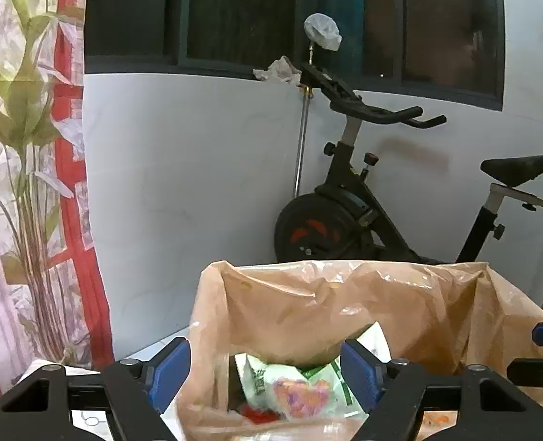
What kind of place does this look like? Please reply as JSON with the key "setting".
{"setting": "indoor room"}
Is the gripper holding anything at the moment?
No, the gripper doesn't appear to be holding anything.
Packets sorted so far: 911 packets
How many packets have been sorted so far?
So far, 911 packets have been sorted.
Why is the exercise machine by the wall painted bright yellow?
The exercise machine isn't yellow; it's mostly black.
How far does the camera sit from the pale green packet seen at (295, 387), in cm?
Somewhere near 29.2cm.
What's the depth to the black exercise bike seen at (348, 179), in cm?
It's 130.3cm away.
